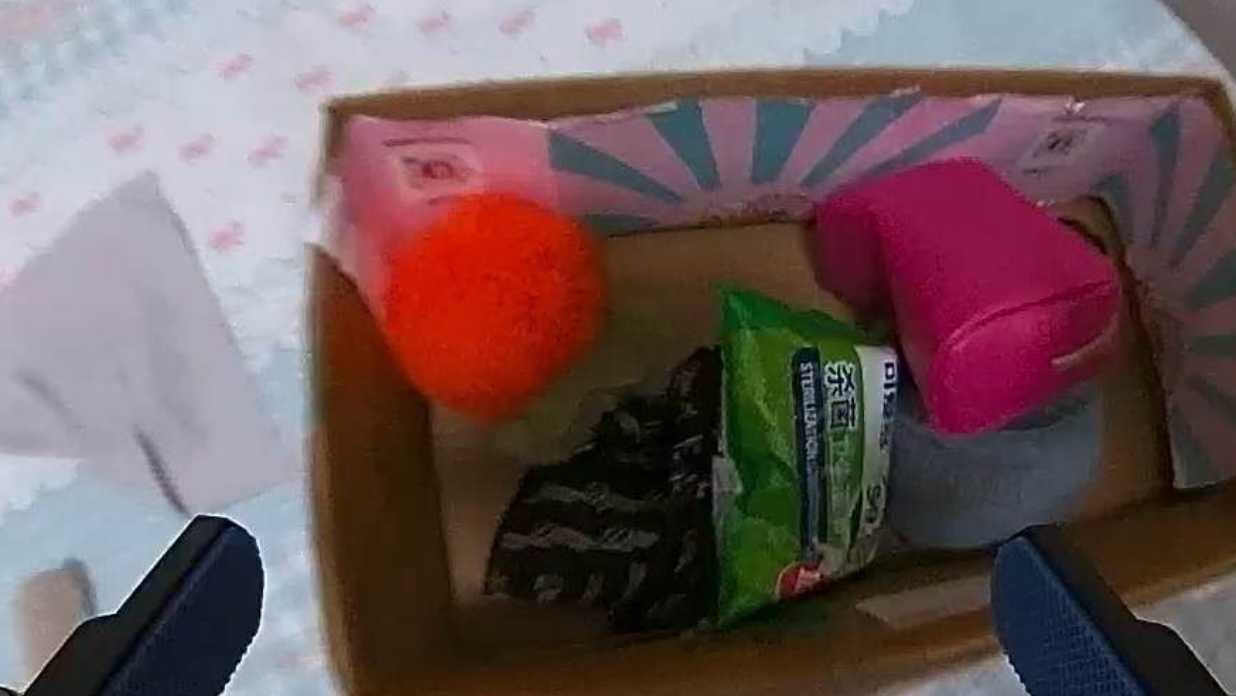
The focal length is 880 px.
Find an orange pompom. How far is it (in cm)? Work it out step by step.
Location: (491, 304)
Endpoints: (404, 374), (580, 225)
Size in pixels = √((580 − 404)² + (374 − 225)²) = 231 px
True size ≈ 7.3 cm
Depth = focal length × true size ÷ size in pixels = 880 × 7.3 ÷ 231 = 27.8 cm
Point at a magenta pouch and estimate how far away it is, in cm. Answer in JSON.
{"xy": [1001, 304], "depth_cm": 22.1}
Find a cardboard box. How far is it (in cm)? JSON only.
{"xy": [413, 497], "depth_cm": 27.6}
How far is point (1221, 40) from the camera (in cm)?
58.7
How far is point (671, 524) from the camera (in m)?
0.277
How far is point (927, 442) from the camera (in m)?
0.265
